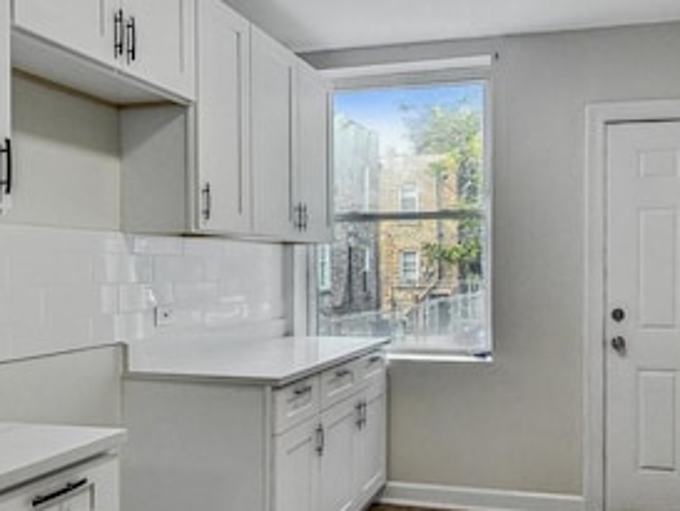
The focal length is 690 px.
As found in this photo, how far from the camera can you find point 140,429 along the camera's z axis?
8.57ft

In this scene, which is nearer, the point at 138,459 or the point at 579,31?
the point at 138,459

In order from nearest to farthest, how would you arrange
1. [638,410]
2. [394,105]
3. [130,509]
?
[130,509], [638,410], [394,105]

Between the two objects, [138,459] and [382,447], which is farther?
[382,447]

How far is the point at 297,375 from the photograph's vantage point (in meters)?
2.53

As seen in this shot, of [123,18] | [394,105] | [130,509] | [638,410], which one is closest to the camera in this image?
[123,18]

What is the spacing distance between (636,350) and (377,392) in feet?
4.38

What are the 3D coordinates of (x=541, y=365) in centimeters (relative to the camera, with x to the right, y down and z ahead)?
(106, 57, 342)

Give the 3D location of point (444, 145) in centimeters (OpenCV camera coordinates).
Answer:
(60, -60, 374)

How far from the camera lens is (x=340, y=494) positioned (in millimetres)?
3013

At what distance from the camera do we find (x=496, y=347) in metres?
3.51

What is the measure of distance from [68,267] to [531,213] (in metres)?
2.17

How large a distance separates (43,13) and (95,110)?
674mm

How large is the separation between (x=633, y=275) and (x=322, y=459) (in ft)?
5.80

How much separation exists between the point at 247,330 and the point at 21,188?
1.41 meters

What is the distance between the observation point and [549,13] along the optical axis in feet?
10.5

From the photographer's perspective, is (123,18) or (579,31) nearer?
(123,18)

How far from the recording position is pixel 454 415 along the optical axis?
11.7ft

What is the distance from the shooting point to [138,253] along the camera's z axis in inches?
108

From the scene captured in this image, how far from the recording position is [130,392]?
263 cm

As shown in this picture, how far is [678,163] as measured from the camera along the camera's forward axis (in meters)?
3.21

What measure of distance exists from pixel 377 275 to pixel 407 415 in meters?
0.79

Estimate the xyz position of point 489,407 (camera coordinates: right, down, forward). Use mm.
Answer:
(801, 801, 3507)
